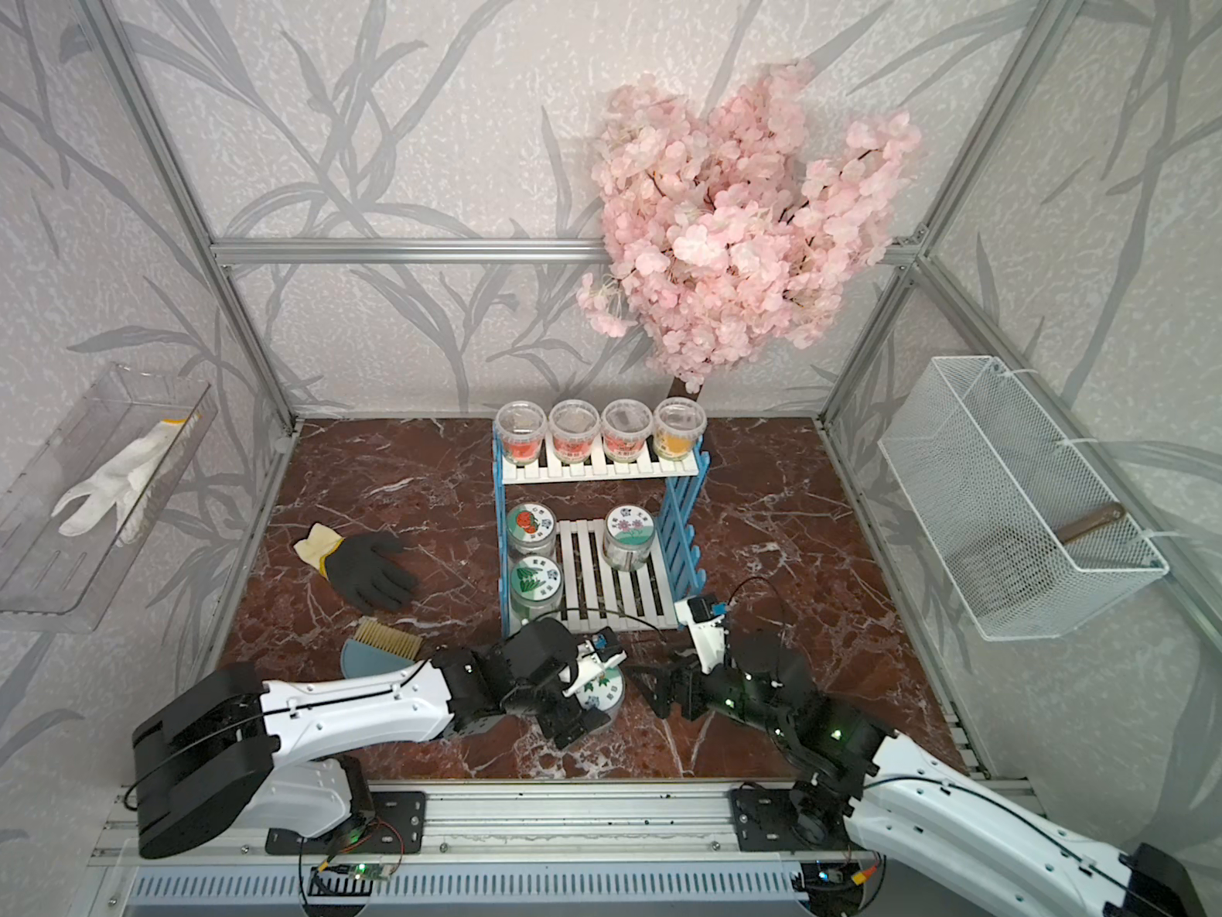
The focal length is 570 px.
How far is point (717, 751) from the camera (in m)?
0.813
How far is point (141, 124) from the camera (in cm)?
79.2
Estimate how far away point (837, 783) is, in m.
0.575
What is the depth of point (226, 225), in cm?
94.0
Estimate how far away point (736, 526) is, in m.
1.053
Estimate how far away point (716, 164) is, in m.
0.805
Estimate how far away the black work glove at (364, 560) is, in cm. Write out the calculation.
Physical span ≈ 13.2 cm
Endpoints: (338, 587), (390, 532)
Span in the image = √((390 − 338)² + (587 − 532)²) = 76 px
Depth = focal length × physical span ÷ span in the image = 570 × 13.2 ÷ 76 = 99.0 cm
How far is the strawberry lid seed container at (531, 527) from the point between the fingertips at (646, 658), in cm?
27.0
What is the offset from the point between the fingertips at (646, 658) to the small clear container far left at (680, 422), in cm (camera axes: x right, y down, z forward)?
3.8, -32.6, -3.1
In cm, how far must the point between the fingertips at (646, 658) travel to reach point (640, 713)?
11.0
